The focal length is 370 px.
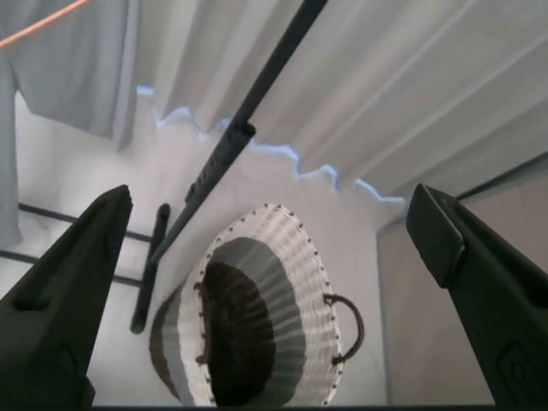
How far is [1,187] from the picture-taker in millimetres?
619

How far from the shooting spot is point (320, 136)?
1.421 metres

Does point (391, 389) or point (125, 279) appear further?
point (391, 389)

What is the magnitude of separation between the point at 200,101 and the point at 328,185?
0.647 m

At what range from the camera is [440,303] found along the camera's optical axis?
128.9 centimetres

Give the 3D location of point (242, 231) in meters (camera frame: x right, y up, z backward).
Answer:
(-0.076, -0.060, -0.883)

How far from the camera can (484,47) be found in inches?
40.54

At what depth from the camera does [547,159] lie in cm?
129.0

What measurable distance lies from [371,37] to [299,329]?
825 millimetres

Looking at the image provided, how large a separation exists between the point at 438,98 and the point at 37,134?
1267mm

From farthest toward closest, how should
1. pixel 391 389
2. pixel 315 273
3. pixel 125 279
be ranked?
pixel 391 389 → pixel 125 279 → pixel 315 273

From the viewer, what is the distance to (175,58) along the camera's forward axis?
1.153m

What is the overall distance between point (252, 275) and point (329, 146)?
602mm

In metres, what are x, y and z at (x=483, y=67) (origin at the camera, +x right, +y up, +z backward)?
(0.586, 0.387, -1.080)

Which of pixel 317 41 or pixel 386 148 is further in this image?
pixel 386 148

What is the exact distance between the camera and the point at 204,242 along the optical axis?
1.251m

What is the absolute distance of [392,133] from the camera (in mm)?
1333

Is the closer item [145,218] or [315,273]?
[315,273]

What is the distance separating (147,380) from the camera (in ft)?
3.279

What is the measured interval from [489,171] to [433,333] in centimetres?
63.8

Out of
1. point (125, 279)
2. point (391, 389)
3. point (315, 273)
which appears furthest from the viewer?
point (391, 389)

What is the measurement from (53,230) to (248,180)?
2.285ft

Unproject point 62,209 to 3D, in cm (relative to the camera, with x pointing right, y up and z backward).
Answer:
(-63.8, -1.2, -106.4)
